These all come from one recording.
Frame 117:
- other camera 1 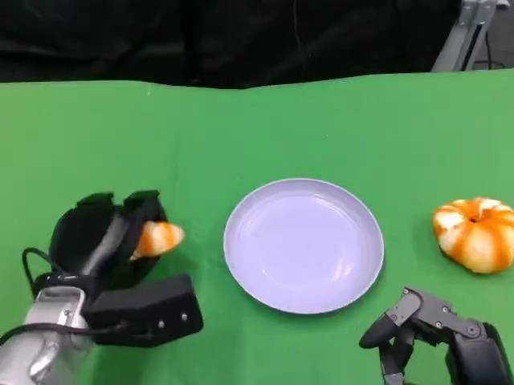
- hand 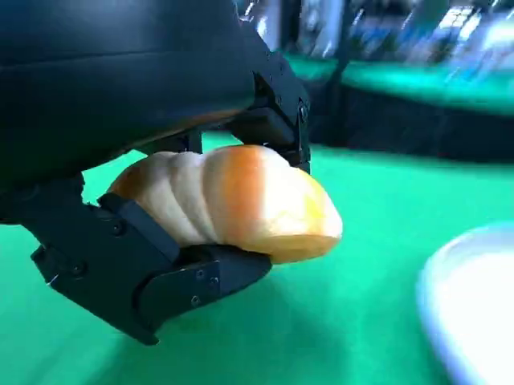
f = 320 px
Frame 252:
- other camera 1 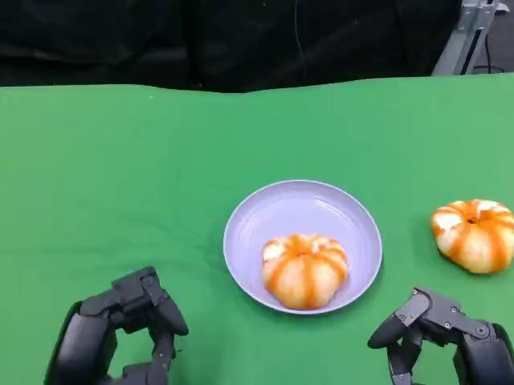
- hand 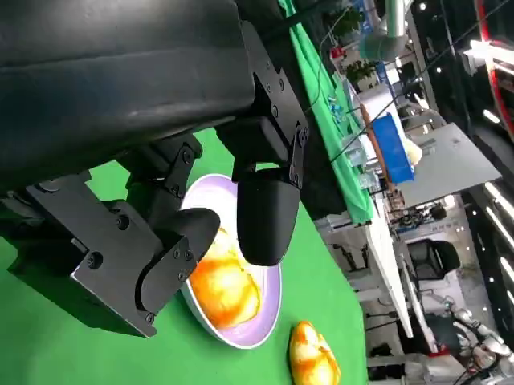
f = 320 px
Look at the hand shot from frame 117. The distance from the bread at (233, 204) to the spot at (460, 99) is 0.74 m.
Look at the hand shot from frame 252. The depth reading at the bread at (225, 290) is 0.29 m.
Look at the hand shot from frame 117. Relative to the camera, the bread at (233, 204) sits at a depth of 0.10 m.
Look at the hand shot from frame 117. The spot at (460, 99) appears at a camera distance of 0.67 m.
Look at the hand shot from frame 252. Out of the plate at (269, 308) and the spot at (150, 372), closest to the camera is the spot at (150, 372).
